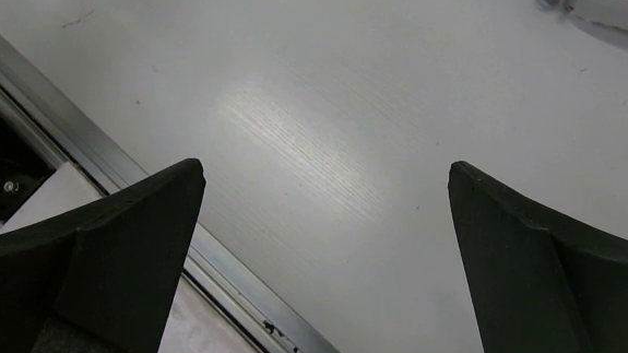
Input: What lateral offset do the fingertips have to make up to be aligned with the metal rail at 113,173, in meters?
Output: 0.222 meters to the left
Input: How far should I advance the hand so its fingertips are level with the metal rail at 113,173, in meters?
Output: 0.146 meters
